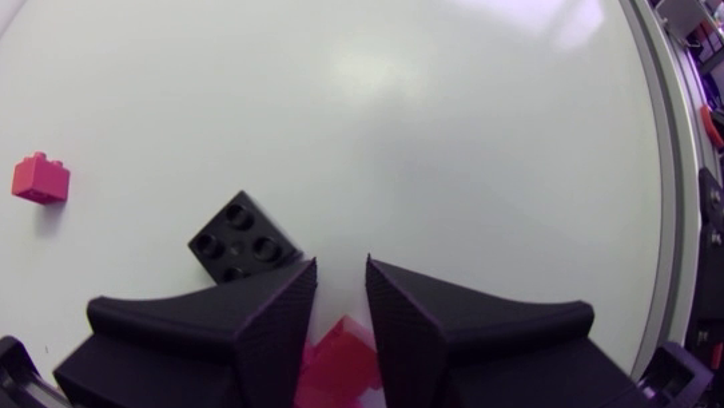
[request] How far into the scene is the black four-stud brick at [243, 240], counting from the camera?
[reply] 0.101 m
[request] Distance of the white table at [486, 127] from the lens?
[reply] 0.137 m
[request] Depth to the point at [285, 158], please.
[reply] 0.129 m
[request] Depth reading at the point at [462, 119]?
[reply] 0.137 m
